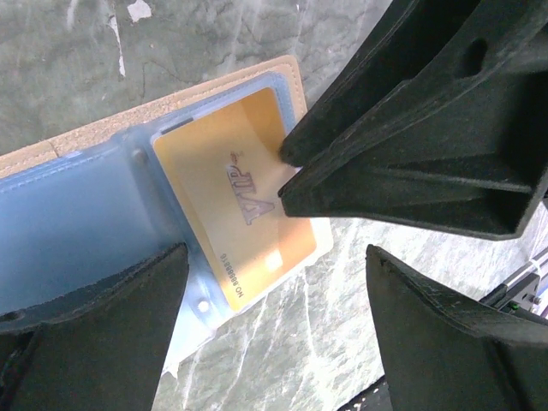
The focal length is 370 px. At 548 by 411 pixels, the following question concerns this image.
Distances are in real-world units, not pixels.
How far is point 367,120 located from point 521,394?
0.255 ft

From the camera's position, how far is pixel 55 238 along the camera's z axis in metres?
0.12

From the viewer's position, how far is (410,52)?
0.12 m

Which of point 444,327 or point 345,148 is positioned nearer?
point 444,327

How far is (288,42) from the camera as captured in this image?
159 millimetres

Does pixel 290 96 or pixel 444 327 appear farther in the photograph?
pixel 290 96

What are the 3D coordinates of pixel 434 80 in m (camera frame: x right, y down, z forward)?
(0.041, -0.032, 0.092)

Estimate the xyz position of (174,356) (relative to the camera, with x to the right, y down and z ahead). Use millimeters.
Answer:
(-44, 67, 166)

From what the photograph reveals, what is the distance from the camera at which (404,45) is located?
0.12 m

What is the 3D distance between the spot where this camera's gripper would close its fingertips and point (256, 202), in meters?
0.02

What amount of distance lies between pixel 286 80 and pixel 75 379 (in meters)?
0.13

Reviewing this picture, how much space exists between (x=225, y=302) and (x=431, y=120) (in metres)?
0.11

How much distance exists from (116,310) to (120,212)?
0.05 metres

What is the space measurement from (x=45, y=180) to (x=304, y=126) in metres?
0.09

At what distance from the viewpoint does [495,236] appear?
0.12m

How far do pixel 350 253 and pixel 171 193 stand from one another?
125 millimetres

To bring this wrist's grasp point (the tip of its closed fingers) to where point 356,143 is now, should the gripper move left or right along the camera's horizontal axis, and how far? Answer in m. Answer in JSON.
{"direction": "right", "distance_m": 0.025}

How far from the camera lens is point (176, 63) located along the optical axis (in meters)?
0.13

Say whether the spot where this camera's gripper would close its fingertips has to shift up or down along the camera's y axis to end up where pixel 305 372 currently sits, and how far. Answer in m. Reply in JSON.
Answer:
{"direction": "down", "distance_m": 0.087}

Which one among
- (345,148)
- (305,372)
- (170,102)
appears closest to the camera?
(345,148)

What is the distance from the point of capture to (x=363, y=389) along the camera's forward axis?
0.924 ft

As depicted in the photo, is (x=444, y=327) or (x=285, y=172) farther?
(x=285, y=172)

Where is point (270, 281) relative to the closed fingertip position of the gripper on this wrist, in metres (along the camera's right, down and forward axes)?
(-0.002, 0.018, 0.029)

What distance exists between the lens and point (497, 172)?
0.11m

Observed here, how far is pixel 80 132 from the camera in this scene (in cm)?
12.2

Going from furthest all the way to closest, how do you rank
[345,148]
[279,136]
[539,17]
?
[279,136] → [345,148] → [539,17]

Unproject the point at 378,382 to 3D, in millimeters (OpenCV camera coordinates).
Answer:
(86, 144, 295)
